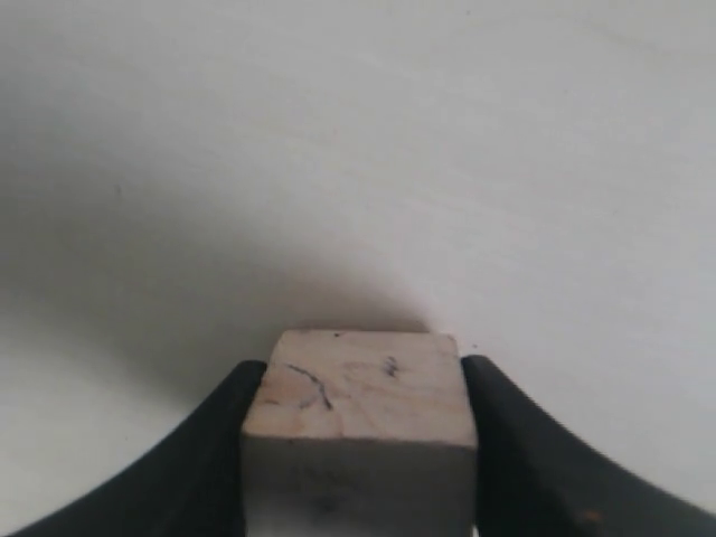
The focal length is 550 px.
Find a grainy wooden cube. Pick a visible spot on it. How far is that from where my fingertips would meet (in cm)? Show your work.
Where the fingertips would meet: at (363, 402), depth: about 12.0 cm
Grainy wooden cube: at (359, 441), depth: about 8.5 cm
Ahead = object depth - fingertip depth = 8.5 - 12.0 = -3.5 cm
Right of the fingertips: about -0.1 cm
Down from the fingertips: about -0.4 cm
Distance = sqrt(ahead^2 + right^2 + down^2) = sqrt((-3.5)^2 + (-0.1)^2 + (-0.4)^2) = 3.5 cm
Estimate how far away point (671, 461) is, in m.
0.137
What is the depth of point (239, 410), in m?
0.093
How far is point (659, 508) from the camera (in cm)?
6.3
